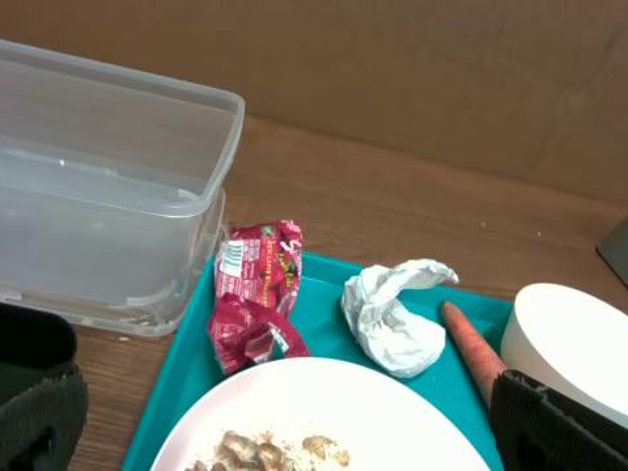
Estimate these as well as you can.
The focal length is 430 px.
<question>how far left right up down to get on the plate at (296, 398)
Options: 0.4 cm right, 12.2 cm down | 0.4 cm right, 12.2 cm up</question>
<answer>0.4 cm right, 12.2 cm down</answer>
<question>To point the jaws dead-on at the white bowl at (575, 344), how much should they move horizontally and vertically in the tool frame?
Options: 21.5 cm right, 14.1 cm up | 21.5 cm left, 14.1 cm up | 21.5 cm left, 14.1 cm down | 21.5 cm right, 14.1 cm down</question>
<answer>21.5 cm right, 14.1 cm down</answer>
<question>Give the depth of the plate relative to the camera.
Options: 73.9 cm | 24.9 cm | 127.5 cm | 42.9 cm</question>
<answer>24.9 cm</answer>
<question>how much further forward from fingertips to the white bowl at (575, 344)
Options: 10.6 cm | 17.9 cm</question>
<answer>17.9 cm</answer>
